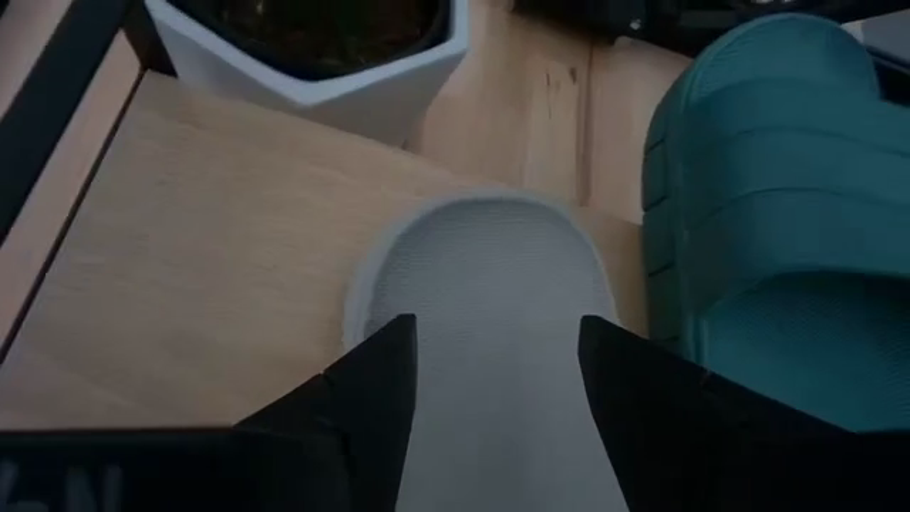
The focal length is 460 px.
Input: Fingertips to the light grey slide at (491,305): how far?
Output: 0.034 meters.
